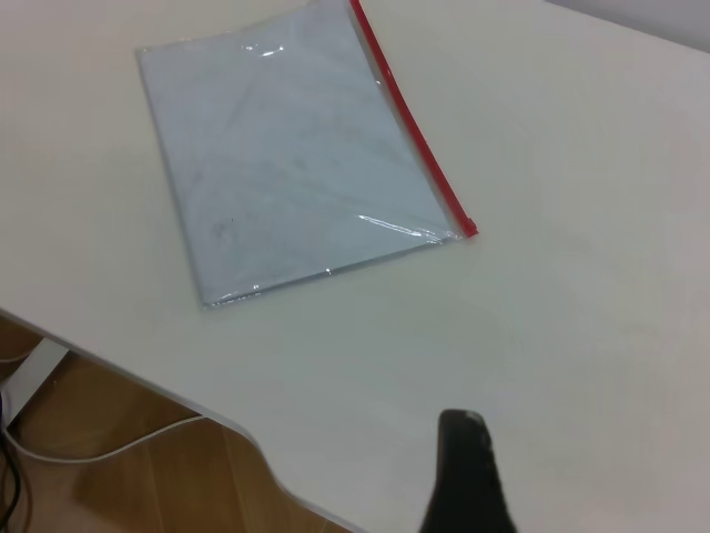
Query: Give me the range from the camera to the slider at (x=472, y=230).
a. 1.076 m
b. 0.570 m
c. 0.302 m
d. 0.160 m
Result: b.
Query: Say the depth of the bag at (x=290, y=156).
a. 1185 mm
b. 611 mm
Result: b.
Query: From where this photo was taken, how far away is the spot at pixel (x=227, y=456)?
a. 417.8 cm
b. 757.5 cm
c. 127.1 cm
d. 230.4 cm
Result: c.
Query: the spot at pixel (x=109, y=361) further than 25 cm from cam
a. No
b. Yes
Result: b.
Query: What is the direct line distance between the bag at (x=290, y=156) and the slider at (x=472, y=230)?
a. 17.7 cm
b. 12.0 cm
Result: a.
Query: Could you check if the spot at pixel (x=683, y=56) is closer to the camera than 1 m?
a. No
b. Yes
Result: b.
